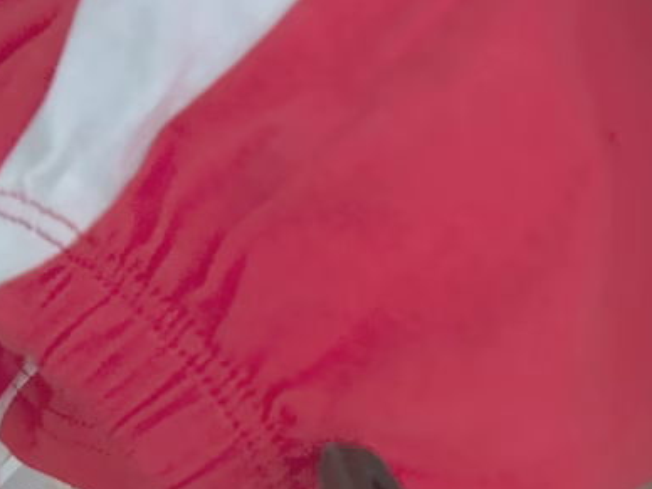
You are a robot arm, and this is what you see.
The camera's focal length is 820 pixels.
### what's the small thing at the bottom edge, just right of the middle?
It's a dark, blurry rounded tip, possibly part of the gripper.

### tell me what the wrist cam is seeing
A close-up of a red garment with a white stripe at upper left, a gathered stitched edge at lower left, and a dark tip at the bottom edge.

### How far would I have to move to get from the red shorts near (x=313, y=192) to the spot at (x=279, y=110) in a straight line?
15 millimetres

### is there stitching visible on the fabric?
Yes, there are rows of stitching on the fabric.

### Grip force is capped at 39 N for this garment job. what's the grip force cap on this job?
39 N

